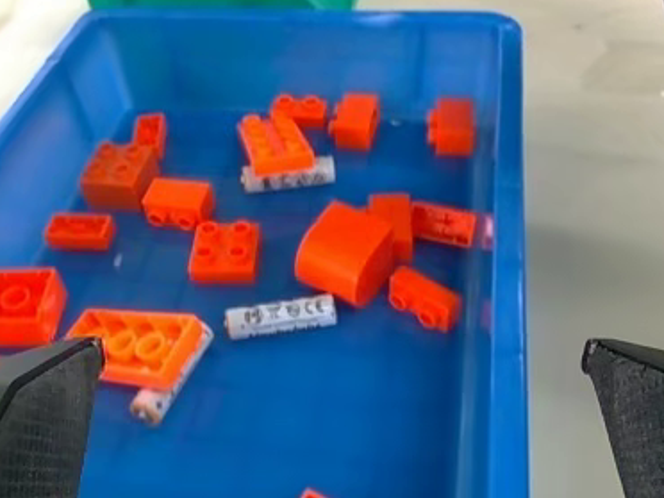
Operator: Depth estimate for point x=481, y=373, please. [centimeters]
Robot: 21.6
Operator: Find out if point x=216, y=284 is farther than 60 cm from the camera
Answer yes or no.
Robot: No
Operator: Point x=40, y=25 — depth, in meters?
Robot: 0.499
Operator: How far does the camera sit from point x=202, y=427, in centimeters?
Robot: 25.3
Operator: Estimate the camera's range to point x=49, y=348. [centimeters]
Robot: 8.5
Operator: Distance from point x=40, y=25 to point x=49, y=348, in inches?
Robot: 18.9
